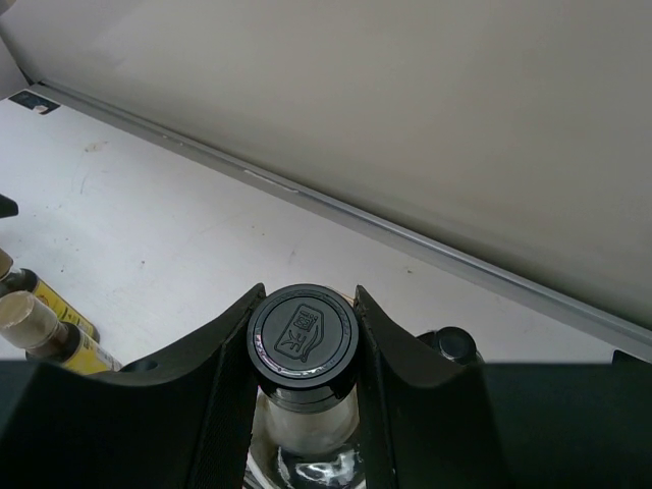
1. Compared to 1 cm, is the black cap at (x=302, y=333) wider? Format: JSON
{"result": true}
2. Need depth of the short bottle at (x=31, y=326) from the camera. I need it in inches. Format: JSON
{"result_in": 9.8}
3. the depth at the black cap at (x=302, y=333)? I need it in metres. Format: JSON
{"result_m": 0.106}
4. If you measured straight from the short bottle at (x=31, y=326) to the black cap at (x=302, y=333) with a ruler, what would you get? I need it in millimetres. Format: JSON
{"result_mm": 231}
